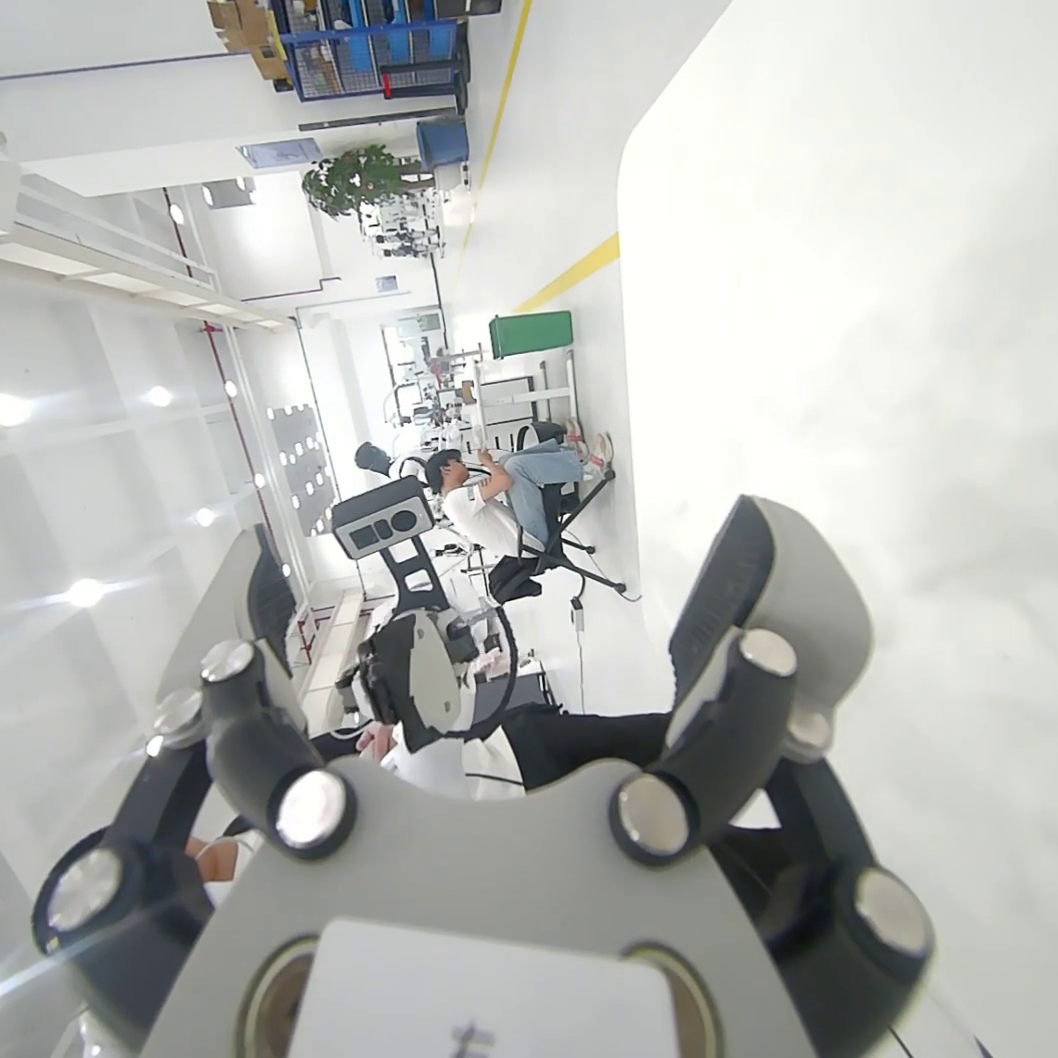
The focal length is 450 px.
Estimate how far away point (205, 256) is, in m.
6.166
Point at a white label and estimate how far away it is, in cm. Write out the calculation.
Location: (388, 990)
Opposite edges: (307, 988), (668, 988)
Size in pixels = 668 - 307 = 361 px
Real size: about 3.5 cm
Depth = focal length * real size / size in pixels = 450 * 3.5 / 361 = 4.4 cm
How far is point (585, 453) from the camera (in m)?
2.697
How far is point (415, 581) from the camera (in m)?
0.392
